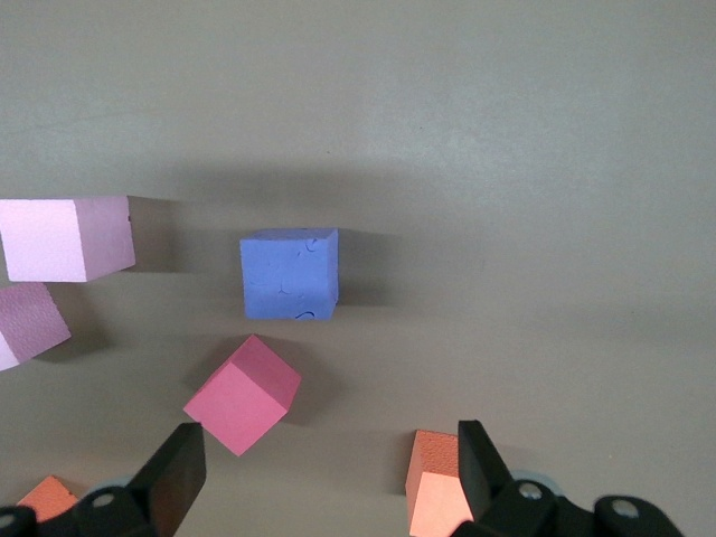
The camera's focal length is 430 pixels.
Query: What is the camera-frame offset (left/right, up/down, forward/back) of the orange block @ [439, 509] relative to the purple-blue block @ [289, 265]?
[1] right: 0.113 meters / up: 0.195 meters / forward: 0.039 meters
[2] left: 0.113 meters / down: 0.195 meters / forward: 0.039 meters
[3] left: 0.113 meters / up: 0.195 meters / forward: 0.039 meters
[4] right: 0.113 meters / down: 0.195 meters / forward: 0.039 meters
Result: [4] right: 0.113 meters / down: 0.195 meters / forward: 0.039 meters
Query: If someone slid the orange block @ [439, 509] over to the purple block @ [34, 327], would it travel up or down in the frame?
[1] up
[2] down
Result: [1] up
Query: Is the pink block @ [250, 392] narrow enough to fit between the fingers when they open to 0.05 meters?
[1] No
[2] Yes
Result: [1] No
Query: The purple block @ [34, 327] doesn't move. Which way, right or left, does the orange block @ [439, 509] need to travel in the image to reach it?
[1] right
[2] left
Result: [2] left
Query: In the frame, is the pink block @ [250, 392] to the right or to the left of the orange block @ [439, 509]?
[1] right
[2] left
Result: [2] left
